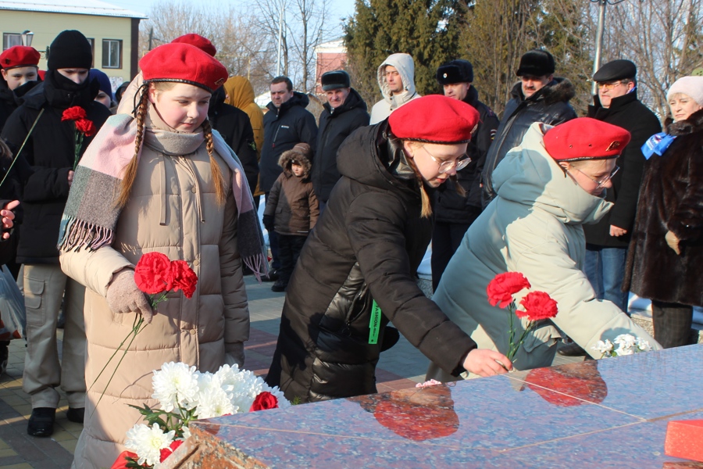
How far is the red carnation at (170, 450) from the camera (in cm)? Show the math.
Edges: (159, 461), (181, 440)
True size ≈ 6.8 cm
Apparent size = √((181 - 159)² + (461 - 440)²) = 30 px
Focal length ≈ 850 px
Distance from the camera = focal length × true size / apparent size = 850 × 6.8 / 30 = 192.7 cm
